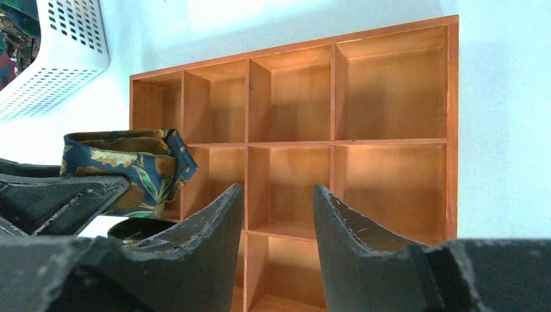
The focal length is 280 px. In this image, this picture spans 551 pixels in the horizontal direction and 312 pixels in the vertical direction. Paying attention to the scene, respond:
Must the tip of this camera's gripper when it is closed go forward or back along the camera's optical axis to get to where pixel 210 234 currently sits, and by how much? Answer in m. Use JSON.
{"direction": "back", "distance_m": 0.066}

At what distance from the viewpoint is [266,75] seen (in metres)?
0.30

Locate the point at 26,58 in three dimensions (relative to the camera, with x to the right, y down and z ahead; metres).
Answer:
(-0.408, -0.159, 0.450)

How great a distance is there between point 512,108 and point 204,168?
0.30m

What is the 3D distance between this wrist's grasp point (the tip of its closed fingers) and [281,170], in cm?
15.3

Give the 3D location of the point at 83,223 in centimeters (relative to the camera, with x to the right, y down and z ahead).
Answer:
(-17.1, 5.9, 24.4)

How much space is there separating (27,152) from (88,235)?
257 millimetres

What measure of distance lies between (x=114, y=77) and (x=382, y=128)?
0.41m

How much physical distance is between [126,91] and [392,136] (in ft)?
1.26

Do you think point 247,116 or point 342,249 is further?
point 247,116

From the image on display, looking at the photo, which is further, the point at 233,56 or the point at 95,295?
the point at 233,56

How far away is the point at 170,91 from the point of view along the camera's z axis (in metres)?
0.38

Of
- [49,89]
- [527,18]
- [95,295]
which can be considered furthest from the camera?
[49,89]

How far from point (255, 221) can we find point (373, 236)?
213 mm

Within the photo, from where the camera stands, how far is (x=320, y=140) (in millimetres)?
282

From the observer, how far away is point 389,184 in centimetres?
25.4

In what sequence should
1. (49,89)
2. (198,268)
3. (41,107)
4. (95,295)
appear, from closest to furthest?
(95,295), (198,268), (49,89), (41,107)

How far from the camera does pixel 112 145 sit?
27.4 cm

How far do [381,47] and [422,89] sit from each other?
52mm

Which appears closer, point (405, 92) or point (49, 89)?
point (405, 92)

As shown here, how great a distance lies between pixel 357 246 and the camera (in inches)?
2.74

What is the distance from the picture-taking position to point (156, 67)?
1.293 feet

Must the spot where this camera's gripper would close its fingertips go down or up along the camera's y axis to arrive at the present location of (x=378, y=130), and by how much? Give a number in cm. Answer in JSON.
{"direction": "up", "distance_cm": 4.2}

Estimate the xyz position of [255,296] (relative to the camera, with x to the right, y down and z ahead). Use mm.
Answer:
(-23, 142, 284)

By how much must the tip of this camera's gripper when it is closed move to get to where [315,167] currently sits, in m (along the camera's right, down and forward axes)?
(0.039, -0.007, 0.136)

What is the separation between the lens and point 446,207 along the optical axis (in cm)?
19.6

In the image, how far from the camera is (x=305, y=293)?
28.7cm
